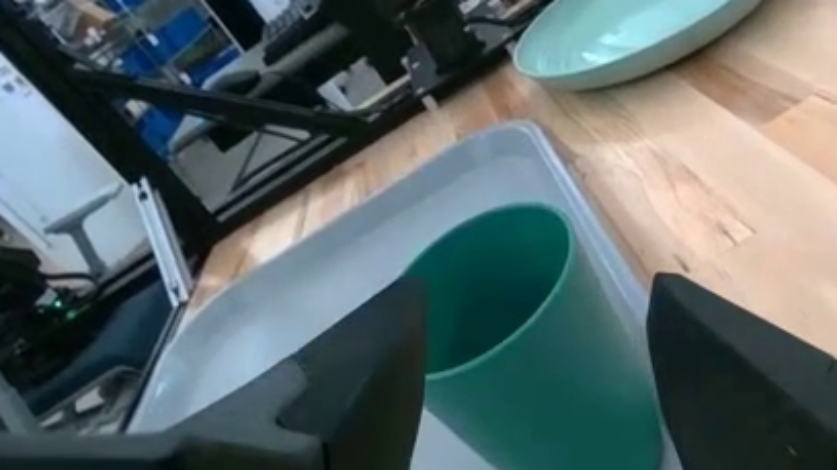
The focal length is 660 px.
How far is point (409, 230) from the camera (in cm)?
54.2
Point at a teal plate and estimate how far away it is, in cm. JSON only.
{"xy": [659, 3], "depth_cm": 61.9}
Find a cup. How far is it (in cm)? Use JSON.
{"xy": [540, 393], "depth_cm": 20.9}
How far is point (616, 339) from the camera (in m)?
0.231
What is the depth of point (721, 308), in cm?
8.9
